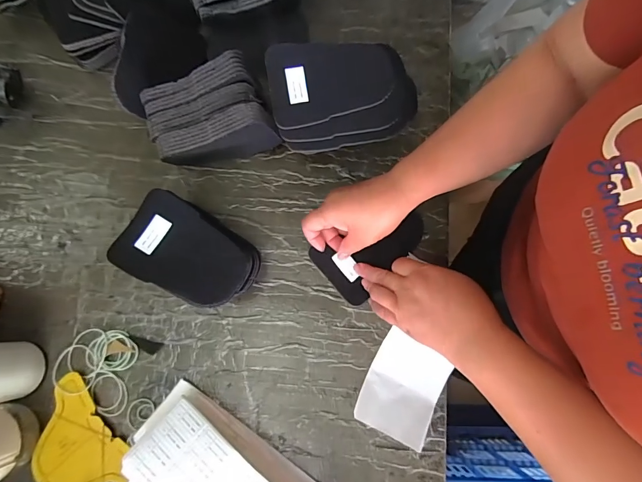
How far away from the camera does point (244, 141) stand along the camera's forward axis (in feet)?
1.443

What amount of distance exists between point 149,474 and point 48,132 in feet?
1.482

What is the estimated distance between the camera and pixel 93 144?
497 millimetres

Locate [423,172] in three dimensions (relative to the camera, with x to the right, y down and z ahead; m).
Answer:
(0.103, -0.069, 0.361)

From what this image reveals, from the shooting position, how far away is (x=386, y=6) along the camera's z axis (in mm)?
538

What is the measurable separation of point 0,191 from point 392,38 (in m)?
0.573

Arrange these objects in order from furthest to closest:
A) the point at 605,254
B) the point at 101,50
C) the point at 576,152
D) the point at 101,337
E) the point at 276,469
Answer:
1. the point at 101,50
2. the point at 101,337
3. the point at 276,469
4. the point at 576,152
5. the point at 605,254

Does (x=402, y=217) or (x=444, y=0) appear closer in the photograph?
(x=402, y=217)

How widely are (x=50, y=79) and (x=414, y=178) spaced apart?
0.524 meters

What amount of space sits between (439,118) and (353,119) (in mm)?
157

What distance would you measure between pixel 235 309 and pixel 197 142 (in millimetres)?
202

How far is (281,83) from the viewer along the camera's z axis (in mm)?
405

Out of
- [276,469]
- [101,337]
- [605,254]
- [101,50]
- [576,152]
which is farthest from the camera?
[101,50]

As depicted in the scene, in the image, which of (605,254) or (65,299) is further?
(65,299)

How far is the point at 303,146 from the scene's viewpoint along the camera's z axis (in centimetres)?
41.1

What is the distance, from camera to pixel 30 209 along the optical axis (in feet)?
1.559

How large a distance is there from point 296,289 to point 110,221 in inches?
10.24

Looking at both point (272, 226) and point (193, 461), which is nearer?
point (193, 461)

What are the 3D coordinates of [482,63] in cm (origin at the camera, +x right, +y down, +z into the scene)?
(27.9, -30.4, 61.7)

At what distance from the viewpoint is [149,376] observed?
43.2 centimetres

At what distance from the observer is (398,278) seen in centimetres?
38.8

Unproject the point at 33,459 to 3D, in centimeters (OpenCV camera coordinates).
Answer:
(-32.0, 24.3, 40.3)

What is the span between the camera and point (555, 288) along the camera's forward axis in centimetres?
26.6
